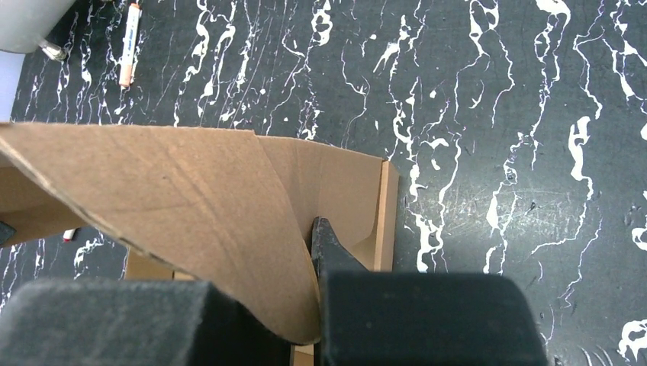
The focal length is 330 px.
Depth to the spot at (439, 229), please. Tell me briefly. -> 29.3 centimetres.
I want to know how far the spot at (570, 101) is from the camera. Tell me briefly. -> It's 27.0 centimetres away.
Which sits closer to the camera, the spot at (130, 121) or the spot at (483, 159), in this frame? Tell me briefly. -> The nearer one is the spot at (483, 159).
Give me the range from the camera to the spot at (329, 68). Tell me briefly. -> It's about 35.5 centimetres away.
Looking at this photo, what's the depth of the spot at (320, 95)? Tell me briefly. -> I'd say 35.4 centimetres.
